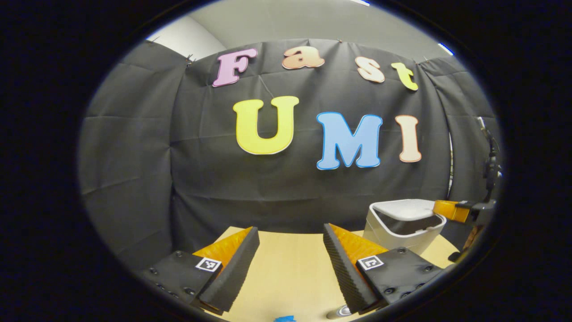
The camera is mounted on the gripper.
the depth at the table at column 286, row 268, in cm? Approximately 41.0 cm.
Quick one: depth of point column 258, row 174, in cm? Approximately 68.7 cm.
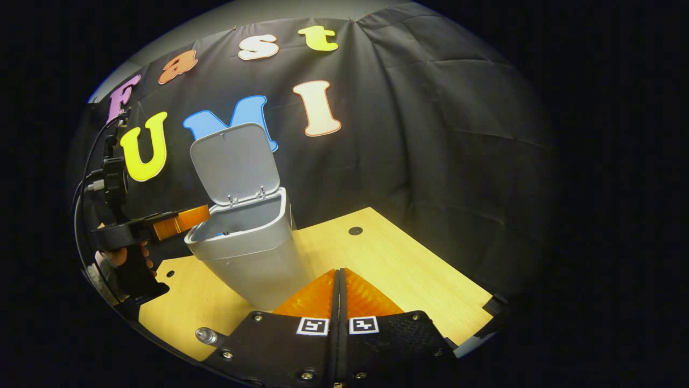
the depth at point column 335, row 126, in cm? Approximately 70.2 cm.
Quick one: depth of point column 278, row 265, in cm? Approximately 27.1 cm.
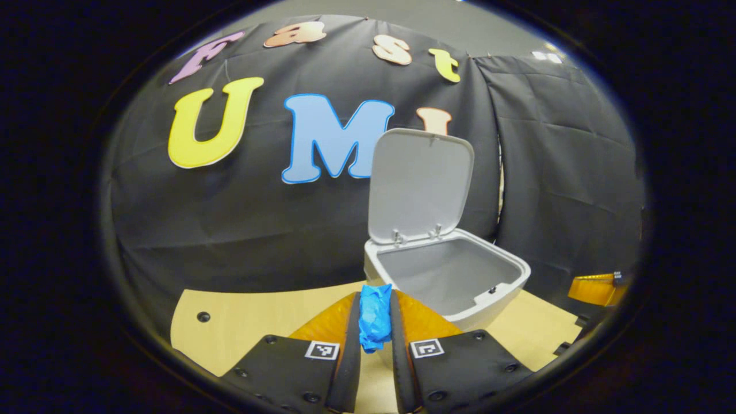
the depth at the blue crumpled paper at column 374, row 320, in cm? Approximately 9.5 cm.
Quick one: depth of point column 233, row 106, in cm? Approximately 33.3 cm.
